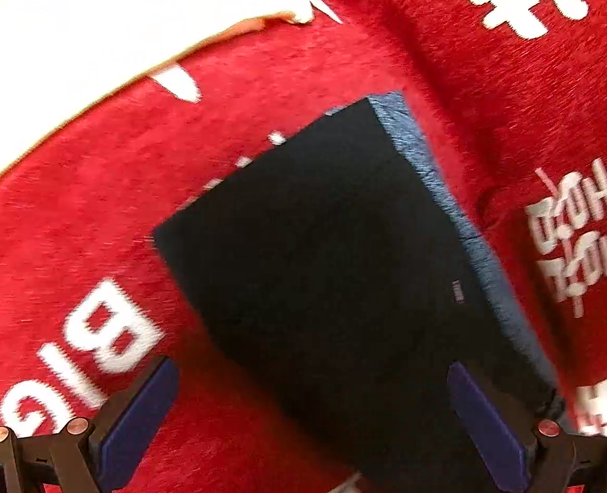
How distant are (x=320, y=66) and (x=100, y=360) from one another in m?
0.226

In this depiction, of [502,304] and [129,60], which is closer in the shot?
[129,60]

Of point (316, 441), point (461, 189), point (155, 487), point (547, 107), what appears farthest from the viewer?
point (461, 189)

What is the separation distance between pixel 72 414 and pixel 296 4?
0.287m

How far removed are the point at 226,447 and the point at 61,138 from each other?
0.521ft

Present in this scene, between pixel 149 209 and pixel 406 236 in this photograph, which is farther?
pixel 406 236

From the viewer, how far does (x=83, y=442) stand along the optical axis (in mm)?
56

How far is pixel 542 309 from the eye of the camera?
0.328 metres

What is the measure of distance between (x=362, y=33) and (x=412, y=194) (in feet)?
0.638

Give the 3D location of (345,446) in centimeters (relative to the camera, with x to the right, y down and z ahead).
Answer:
(2.2, 10.8, 14.9)

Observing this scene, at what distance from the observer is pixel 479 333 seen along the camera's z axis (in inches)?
8.13

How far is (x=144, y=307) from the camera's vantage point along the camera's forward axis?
0.118m

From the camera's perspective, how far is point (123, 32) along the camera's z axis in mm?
126

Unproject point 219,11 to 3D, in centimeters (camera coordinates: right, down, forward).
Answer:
(-5.3, -14.8, 15.9)

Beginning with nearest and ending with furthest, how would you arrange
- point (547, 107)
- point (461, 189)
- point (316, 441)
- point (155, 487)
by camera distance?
point (155, 487), point (316, 441), point (547, 107), point (461, 189)

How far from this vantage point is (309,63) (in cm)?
20.4

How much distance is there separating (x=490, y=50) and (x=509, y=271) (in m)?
0.238

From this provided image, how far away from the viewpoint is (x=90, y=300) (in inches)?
4.21

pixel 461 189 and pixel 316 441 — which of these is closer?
pixel 316 441

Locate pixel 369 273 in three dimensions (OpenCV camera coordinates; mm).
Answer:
(34, 14, 162)

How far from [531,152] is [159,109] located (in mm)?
304

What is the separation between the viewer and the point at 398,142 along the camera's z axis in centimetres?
18.6

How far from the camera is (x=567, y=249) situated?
0.883 ft
